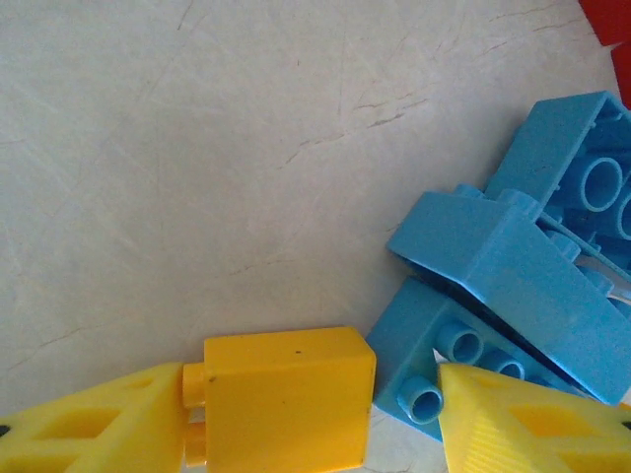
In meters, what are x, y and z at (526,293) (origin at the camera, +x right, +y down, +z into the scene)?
(0.045, 0.012, 0.080)

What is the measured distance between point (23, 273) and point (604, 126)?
0.442 ft

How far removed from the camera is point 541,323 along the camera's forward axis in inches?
3.28

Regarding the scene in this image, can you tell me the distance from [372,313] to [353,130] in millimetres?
49

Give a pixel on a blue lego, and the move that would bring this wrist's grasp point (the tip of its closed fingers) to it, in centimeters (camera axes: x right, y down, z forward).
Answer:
(406, 340), offset (2.3, -1.0, 0.3)

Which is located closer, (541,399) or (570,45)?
(541,399)

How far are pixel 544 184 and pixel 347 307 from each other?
0.183 ft

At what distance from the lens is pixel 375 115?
0.096m

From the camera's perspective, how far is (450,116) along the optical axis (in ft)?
0.334

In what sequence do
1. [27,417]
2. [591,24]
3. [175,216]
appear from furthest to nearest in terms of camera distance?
[591,24]
[175,216]
[27,417]

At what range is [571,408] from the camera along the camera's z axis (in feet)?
0.222

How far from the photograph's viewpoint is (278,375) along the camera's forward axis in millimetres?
84

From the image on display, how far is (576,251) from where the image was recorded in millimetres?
86

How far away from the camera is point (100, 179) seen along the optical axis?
0.081 metres

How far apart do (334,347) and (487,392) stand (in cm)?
3.4

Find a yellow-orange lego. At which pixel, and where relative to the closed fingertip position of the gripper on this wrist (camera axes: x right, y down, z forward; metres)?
(286, 399), offset (-0.006, 0.001, -0.008)

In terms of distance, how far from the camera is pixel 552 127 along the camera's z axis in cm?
9.3

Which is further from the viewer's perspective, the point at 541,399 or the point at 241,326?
the point at 241,326

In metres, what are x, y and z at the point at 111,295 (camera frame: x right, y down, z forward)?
(-0.044, 0.013, 0.087)
